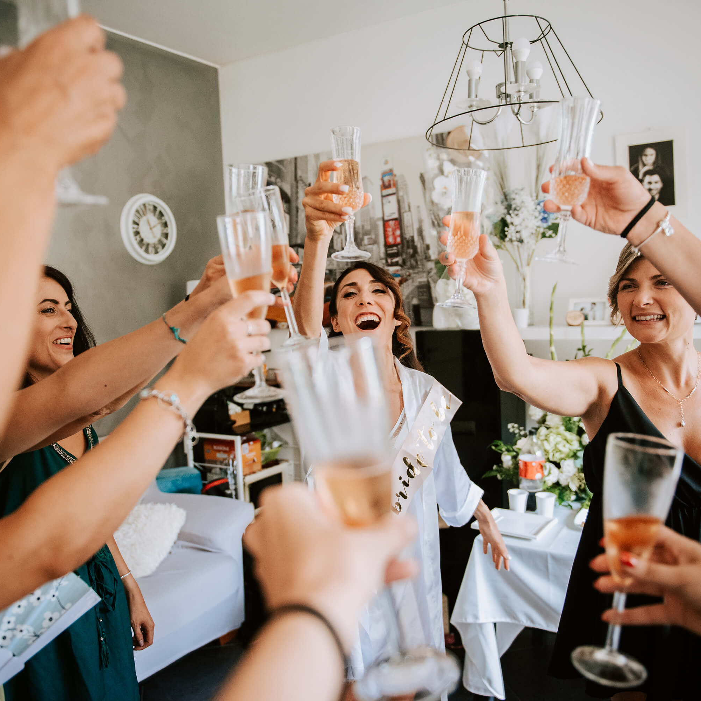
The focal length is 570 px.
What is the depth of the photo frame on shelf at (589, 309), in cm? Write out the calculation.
Endpoints: (568, 308), (610, 308)
True size ≈ 24.0 cm
Size in the image = 610 - 568 = 42 px
Depth = focal length · true size / size in the image = 570 · 24.0 / 42 = 325.7 cm
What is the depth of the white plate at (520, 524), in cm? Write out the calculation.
Endpoints: (490, 510), (558, 521)
True size ≈ 29.3 cm
Size in the image = √((558 - 490)² + (521 - 510)²) = 69 px
Depth = focal length · true size / size in the image = 570 · 29.3 / 69 = 242.0 cm
